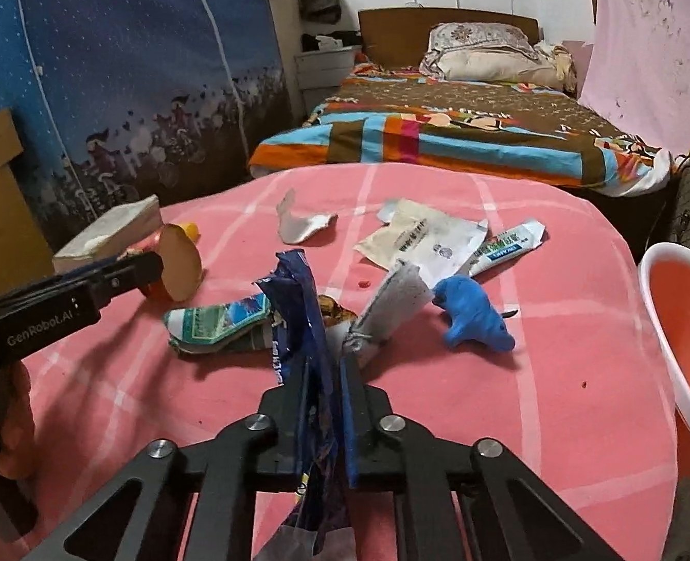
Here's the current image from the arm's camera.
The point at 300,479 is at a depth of 0.062 metres.
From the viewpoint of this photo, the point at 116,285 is 0.133 metres away.
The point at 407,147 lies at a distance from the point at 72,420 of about 0.680 metres.
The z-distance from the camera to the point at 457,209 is 0.225 metres.
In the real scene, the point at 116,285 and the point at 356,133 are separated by 0.600 metres, point to point.
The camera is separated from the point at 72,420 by 0.126 metres.
